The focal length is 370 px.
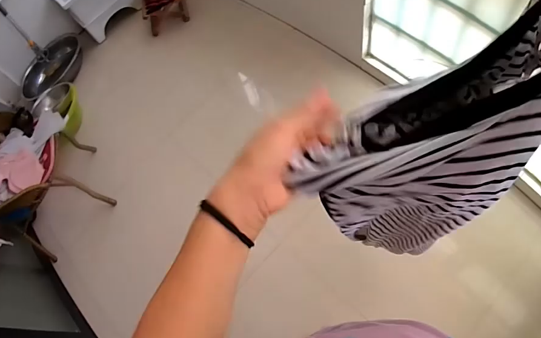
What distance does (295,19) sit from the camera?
1.692m

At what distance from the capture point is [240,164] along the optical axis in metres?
0.332

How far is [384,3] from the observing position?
50.76 inches

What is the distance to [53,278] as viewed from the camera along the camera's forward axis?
1393mm

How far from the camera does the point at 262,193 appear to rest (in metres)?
0.339

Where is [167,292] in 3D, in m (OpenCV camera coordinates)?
(-0.094, 0.103, 0.306)

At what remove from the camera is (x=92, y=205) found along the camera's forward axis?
167.4cm

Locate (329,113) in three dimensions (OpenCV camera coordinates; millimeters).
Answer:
(57, -55, 364)

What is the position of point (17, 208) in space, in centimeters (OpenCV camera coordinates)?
(-102.0, 8.5, 123.2)

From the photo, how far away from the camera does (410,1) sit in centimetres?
118.6

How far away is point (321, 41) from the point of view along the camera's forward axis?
168.5cm

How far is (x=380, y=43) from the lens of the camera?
1.464m
